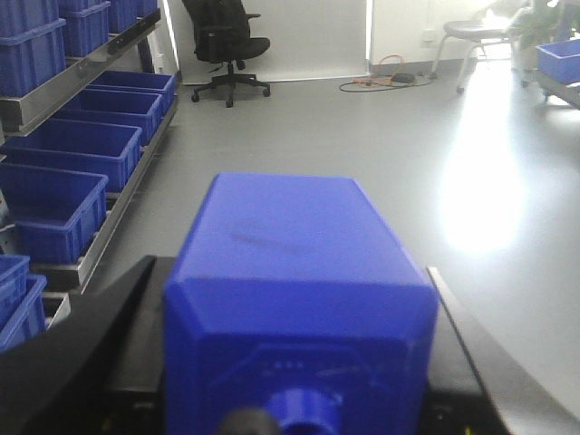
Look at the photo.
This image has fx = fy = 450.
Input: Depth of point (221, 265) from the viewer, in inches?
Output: It's 3.1 in away.
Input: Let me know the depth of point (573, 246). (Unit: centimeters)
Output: It's about 171.1 cm away.
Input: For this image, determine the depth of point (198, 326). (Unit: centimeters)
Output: 6.6 cm or so.
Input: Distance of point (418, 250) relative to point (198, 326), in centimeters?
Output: Somewhere around 179.2 cm.
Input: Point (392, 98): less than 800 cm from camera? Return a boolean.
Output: True
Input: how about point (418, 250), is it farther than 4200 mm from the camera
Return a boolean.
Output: False
